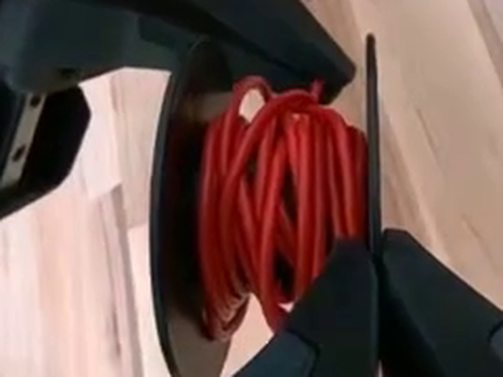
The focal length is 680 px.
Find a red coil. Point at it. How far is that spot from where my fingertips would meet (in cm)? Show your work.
Where the fingertips would meet: at (370, 276), depth ~ 11.0 cm
Red coil: at (286, 158), depth ~ 12.3 cm
Forward = object depth - fingertip depth = 12.3 - 11.0 = 1.3 cm
Right of the fingertips ~ -1.4 cm
Down from the fingertips ~ -1.9 cm
Total distance = sqrt(forward**2 + right**2 + down**2) = sqrt(1.3**2 + (-1.4)**2 + (-1.9)**2) = 2.7 cm
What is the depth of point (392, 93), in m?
0.295
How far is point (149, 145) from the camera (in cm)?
39.5
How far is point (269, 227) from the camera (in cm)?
11.8
